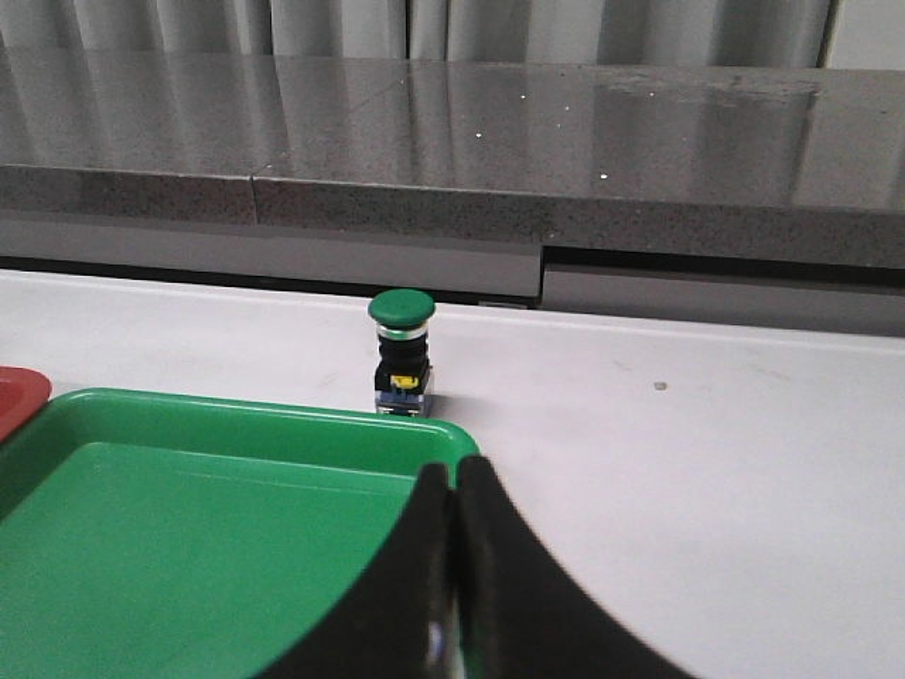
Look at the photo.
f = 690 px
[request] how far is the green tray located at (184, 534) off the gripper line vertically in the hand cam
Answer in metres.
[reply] Just 0.147 metres down.
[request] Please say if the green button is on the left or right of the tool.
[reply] Left for the green button.
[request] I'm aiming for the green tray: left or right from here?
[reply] Left.
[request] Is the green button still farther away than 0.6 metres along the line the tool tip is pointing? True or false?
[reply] False.
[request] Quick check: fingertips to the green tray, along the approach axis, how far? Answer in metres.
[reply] Roughly 0.188 metres ahead of the tips.
